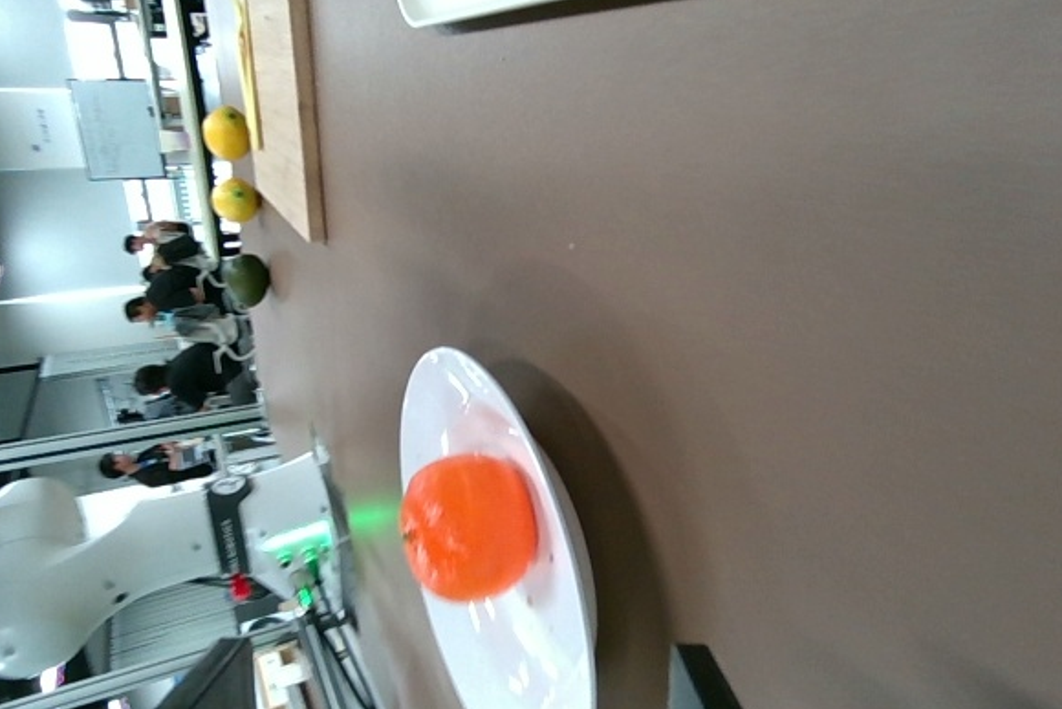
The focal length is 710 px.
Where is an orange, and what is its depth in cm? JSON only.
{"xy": [467, 515], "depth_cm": 32.5}
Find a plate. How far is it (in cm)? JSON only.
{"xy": [517, 645], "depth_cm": 37.0}
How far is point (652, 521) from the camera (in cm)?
26.4
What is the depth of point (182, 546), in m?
0.817
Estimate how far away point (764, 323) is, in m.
0.198
